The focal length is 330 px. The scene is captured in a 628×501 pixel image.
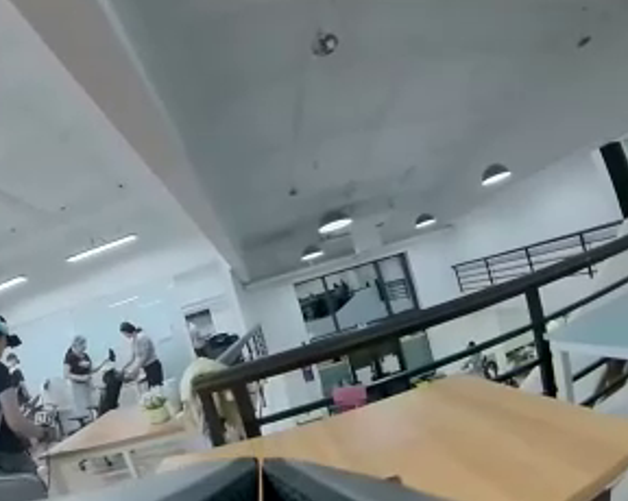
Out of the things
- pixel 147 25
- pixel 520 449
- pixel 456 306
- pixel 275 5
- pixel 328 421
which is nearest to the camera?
pixel 520 449

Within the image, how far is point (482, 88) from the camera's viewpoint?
438.1 centimetres

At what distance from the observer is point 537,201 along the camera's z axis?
18.061 ft

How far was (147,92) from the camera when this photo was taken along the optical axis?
120.4 cm

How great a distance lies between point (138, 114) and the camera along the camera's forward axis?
129.2cm

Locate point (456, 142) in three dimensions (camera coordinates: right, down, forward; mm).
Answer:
(2493, -1905, 5649)

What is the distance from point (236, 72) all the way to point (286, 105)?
83.6 centimetres

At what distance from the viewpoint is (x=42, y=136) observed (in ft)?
9.361

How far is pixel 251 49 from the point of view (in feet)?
9.065

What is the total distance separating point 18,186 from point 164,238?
256.3 centimetres

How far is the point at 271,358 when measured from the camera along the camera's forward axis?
1195 millimetres

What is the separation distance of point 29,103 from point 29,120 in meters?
0.254

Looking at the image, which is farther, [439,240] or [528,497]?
[439,240]

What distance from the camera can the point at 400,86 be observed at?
13.011ft

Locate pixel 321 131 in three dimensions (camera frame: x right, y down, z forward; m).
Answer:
(0.125, -1.600, 4.427)

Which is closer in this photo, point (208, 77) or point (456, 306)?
point (456, 306)

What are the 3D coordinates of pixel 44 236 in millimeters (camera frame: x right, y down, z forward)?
(-4596, -417, 4575)

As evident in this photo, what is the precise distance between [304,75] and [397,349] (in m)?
6.274

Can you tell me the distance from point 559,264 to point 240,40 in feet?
9.210

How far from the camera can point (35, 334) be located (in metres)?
4.497

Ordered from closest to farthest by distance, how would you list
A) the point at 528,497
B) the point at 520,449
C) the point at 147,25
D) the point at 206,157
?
the point at 528,497, the point at 520,449, the point at 147,25, the point at 206,157

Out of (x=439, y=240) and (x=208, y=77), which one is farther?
(x=439, y=240)

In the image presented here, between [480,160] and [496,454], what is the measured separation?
20.419ft
